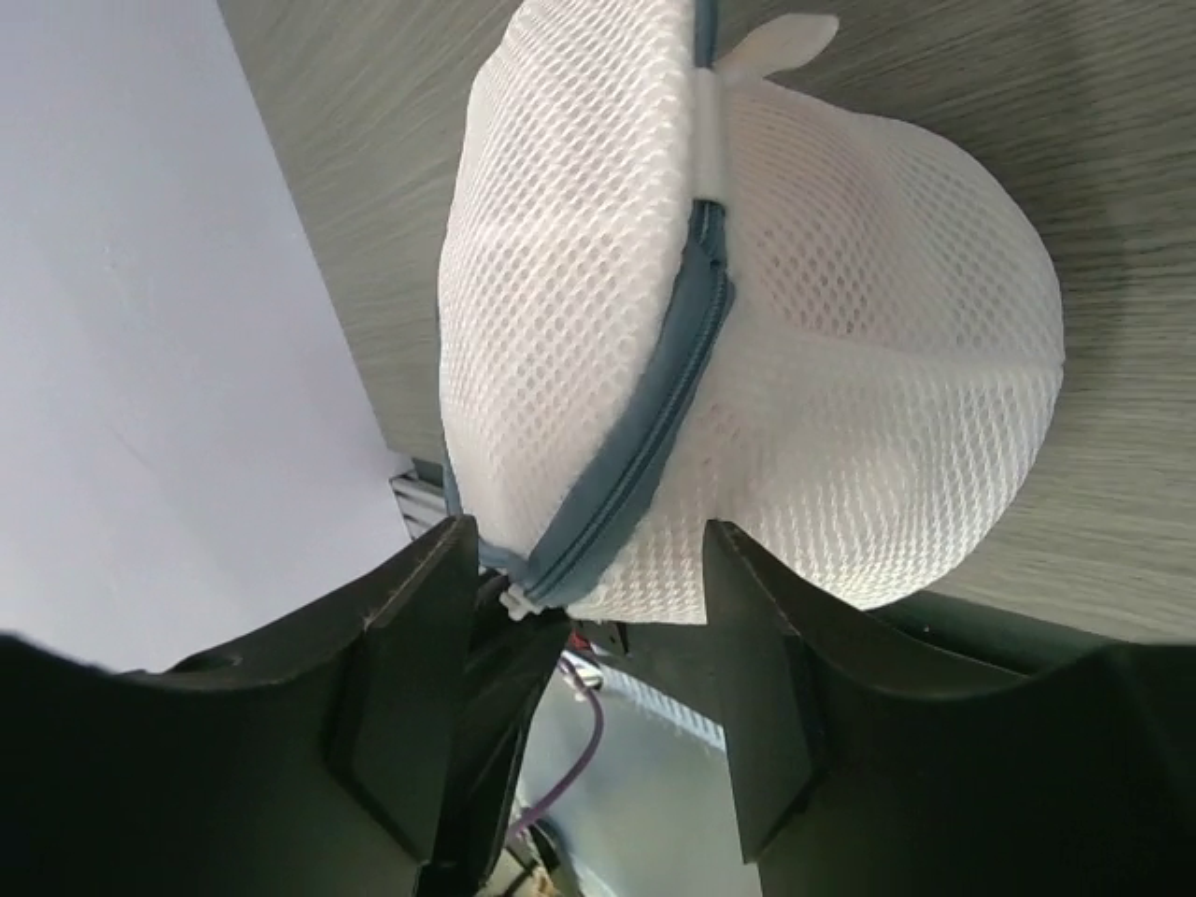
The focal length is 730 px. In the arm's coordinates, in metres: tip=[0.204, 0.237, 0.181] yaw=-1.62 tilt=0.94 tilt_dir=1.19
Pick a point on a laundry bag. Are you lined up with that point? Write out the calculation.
Laundry bag: at (740, 299)
Where the gripper would land if lowered vertically: (625, 516)
Offset right in the image ≈ -0.002 m
Offset up in the image ≈ 0.040 m
Image right, in the arm's axes = (cos(yaw), sin(yaw)) = (cos(-1.62), sin(-1.62)) = (-0.049, -0.999)
Image up, in the arm's axes = (-sin(yaw), cos(yaw)) = (0.999, -0.049)
Move = offset right · image right + offset up · image up = -0.002 · (-0.049, -0.999) + 0.040 · (0.999, -0.049) = (0.040, 0.000) m
New position = tip + move = (0.204, 0.237) + (0.040, 0.000) = (0.244, 0.237) m
Length of the move = √(0.040² + 0.000²) = 0.040 m
Lined up (within 0.02 m)? 0.040 ≥ 0.02, so no
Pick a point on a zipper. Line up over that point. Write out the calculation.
Zipper: at (537, 589)
Where the gripper would land if lowered vertically: (625, 516)
Offset right in the image ≈ -0.004 m
Offset up in the image ≈ -0.013 m
Image right, in the arm's axes = (cos(yaw), sin(yaw)) = (cos(-1.62), sin(-1.62)) = (-0.049, -0.999)
Image up, in the arm's axes = (-sin(yaw), cos(yaw)) = (0.999, -0.049)
Move = offset right · image right + offset up · image up = -0.004 · (-0.049, -0.999) + (-0.013) · (0.999, -0.049) = (-0.013, 0.005) m
New position = tip + move = (0.204, 0.237) + (-0.013, 0.005) = (0.191, 0.242) m
Length of the move = √((-0.013)² + 0.005²) = 0.014 m
Lined up before the move (within 0.02 m)? 0.014 < 0.02, so yes
